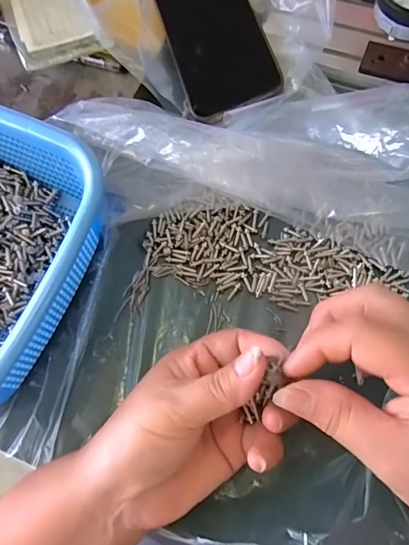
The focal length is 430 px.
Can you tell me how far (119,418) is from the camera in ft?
0.798

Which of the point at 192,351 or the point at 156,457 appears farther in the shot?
the point at 192,351

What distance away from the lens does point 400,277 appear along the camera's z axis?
308 mm

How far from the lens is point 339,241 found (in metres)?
0.318

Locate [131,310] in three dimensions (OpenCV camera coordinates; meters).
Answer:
(-0.053, 0.027, 0.316)

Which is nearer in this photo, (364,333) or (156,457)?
(364,333)

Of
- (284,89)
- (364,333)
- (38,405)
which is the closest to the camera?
(364,333)

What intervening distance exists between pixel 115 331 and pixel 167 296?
1.72 inches

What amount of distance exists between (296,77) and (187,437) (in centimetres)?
27.6

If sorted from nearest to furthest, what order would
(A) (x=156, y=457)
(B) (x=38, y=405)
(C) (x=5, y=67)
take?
1. (A) (x=156, y=457)
2. (B) (x=38, y=405)
3. (C) (x=5, y=67)

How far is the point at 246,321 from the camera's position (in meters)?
0.311

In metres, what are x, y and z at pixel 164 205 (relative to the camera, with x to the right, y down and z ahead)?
(-0.031, -0.052, 0.336)

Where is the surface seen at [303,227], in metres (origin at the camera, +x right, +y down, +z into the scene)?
(0.076, -0.034, 0.327)

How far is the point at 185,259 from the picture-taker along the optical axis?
0.326 meters

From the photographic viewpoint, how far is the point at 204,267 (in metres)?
0.323

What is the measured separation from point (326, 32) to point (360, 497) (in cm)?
33.0

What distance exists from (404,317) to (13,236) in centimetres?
26.5

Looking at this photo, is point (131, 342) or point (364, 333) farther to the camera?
point (131, 342)

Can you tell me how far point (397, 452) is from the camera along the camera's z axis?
0.193 m

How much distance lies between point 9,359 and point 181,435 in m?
0.102

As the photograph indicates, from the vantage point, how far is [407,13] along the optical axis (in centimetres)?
27.5

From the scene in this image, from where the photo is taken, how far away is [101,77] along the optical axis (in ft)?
1.215

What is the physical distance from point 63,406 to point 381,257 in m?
0.246
